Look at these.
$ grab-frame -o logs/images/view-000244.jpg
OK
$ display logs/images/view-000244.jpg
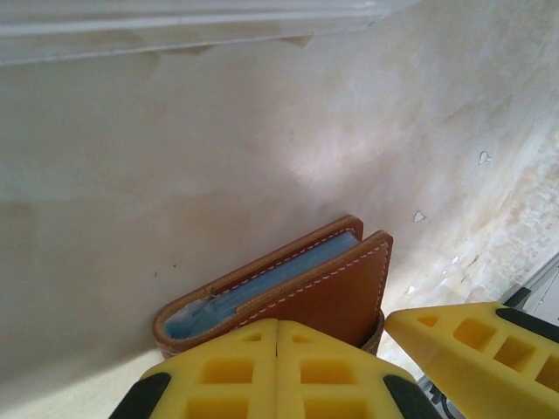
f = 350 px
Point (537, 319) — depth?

approx. 111 mm

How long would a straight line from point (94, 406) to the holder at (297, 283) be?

approx. 61 mm

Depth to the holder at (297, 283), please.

approx. 94 mm

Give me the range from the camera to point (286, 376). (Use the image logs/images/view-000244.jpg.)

approx. 63 mm

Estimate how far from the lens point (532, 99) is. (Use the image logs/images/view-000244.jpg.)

approx. 177 mm

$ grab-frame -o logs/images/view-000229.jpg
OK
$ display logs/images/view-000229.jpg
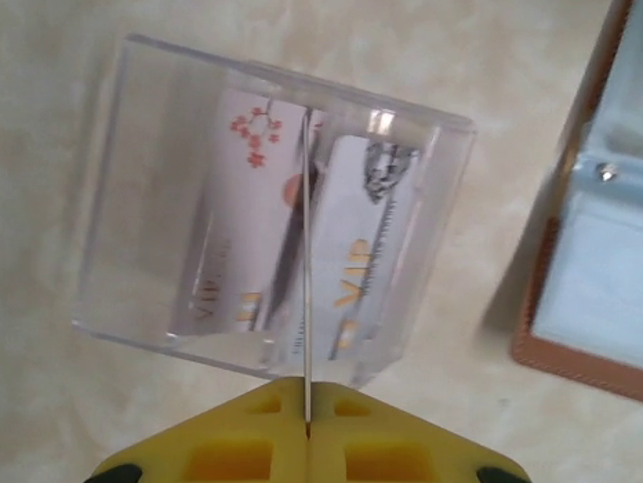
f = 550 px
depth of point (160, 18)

approx. 220 mm

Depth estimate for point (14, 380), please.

approx. 272 mm

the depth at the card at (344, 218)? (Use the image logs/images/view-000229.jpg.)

approx. 189 mm

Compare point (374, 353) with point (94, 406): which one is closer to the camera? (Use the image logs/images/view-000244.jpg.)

point (94, 406)

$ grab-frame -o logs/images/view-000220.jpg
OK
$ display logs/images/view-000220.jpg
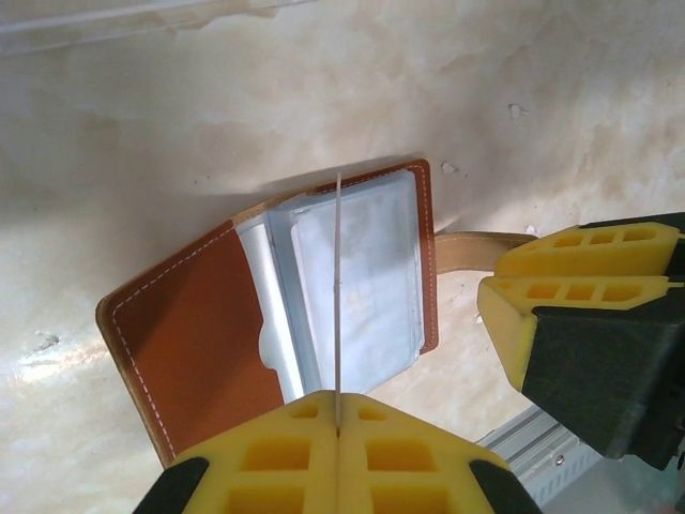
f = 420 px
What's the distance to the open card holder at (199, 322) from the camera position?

approx. 132 mm

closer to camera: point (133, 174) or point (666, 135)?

point (133, 174)

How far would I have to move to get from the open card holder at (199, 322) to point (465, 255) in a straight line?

approx. 142 mm

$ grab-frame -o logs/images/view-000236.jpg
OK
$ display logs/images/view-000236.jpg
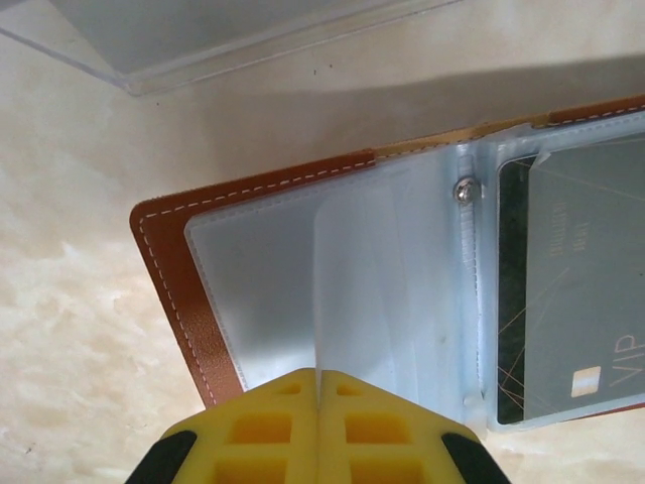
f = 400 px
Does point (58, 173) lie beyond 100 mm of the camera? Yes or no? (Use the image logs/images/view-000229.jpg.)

yes

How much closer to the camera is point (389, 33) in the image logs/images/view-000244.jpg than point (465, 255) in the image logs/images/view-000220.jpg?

126 mm

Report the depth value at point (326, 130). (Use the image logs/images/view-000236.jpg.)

approx. 117 mm

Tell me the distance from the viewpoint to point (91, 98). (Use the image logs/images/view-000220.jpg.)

approx. 126 mm

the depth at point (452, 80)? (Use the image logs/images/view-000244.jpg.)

approx. 123 mm

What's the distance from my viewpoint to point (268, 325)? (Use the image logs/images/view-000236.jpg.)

approx. 110 mm

